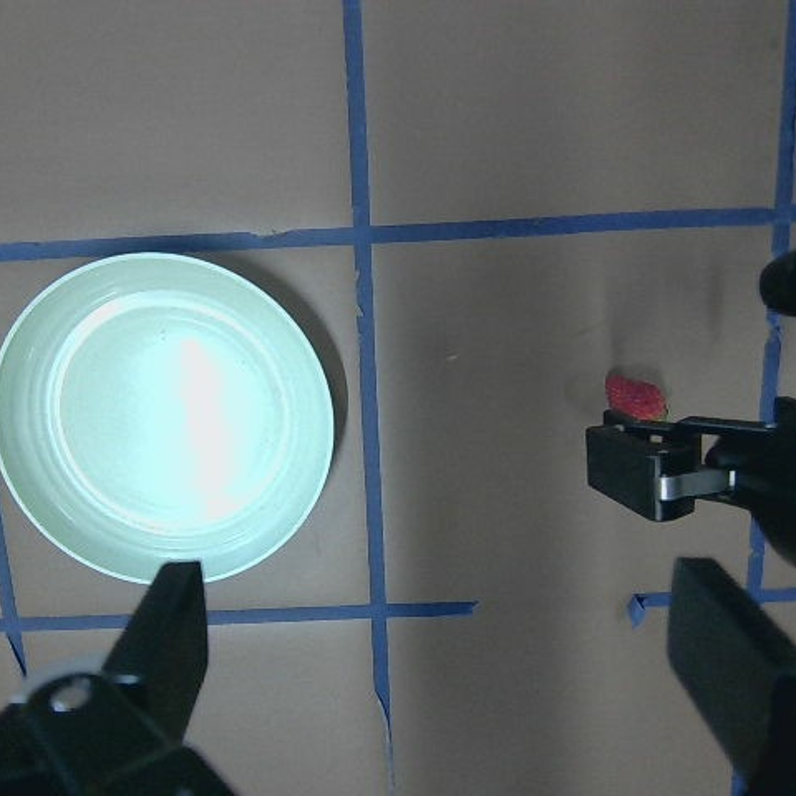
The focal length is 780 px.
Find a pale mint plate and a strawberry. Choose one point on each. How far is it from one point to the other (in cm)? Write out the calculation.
Pale mint plate: pixel (161, 407), depth ≈ 45.9 cm
Strawberry: pixel (629, 397), depth ≈ 44.0 cm
Offset across the image ≈ 27.1 cm
Depth offset = 45.9 − 44.0 = 1.9 cm
Total distance = √(offset across the image² + depth offset²) = √(27.1² + 1.9²) = 27.2 cm
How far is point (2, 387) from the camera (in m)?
0.445
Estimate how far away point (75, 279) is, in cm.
43.1
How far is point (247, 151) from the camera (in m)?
0.433
